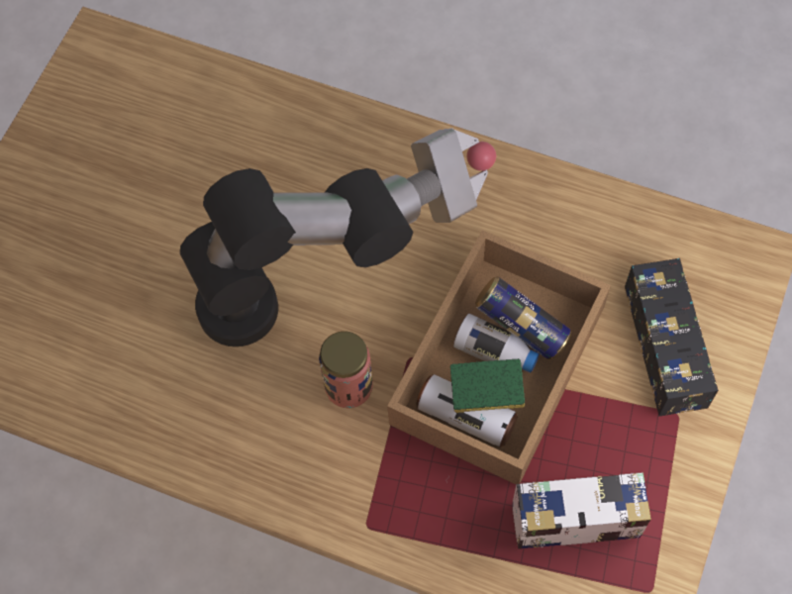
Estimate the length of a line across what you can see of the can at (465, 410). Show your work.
True span ≈ 13.5 cm
Endpoints: (421, 389), (510, 431)
Apparent span = √((510 − 421)² + (431 − 389)²) = 98 px
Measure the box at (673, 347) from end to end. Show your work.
True span ≈ 21.5 cm
Endpoints: (651, 262), (690, 411)
Apparent span = √((690 − 651)² + (411 − 262)²) = 154 px
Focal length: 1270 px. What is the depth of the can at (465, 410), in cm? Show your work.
Distance from the camera = focal length × true span ÷ apparent span = 1270 × 13.5 ÷ 98 = 174.9 cm
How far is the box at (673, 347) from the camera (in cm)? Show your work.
Distance from the camera = focal length × true span ÷ apparent span = 1270 × 21.5 ÷ 154 = 177.3 cm
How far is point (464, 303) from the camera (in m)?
1.856
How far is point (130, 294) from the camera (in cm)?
187.8
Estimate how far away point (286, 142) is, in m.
1.984
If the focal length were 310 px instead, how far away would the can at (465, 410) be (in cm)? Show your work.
Distance from the camera = focal length × true span ÷ apparent span = 310 × 13.5 ÷ 98 = 42.7 cm
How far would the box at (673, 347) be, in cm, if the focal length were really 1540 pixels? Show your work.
Distance from the camera = focal length × true span ÷ apparent span = 1540 × 21.5 ÷ 154 = 215.0 cm
